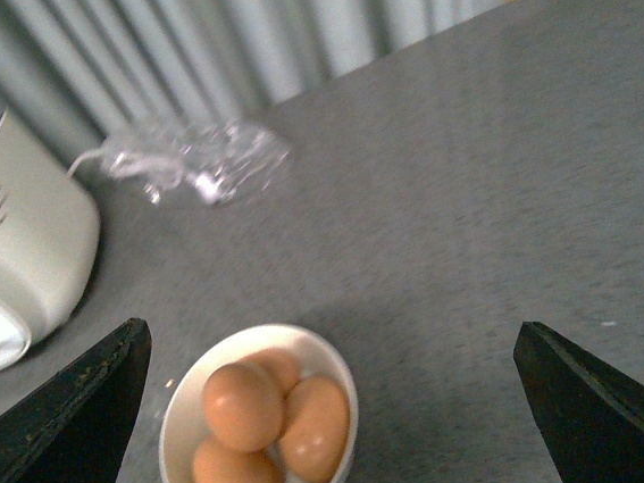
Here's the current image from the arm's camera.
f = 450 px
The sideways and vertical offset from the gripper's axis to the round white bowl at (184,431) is 7.1 centimeters left and 17.2 centimeters down.
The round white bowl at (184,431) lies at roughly 27.4 centimeters from the camera.
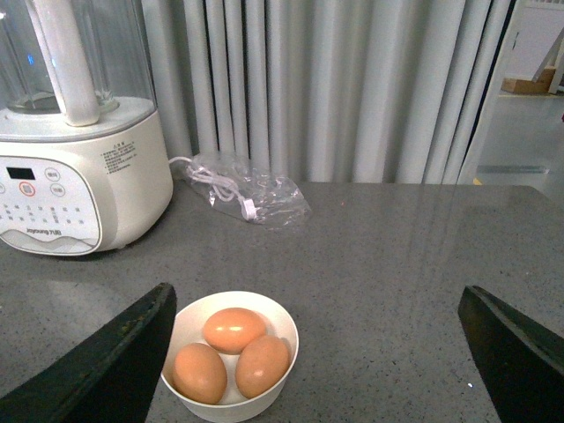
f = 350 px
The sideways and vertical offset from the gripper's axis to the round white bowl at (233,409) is 4.4 centimeters left and 18.2 centimeters down.
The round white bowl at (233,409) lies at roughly 25.7 centimeters from the camera.
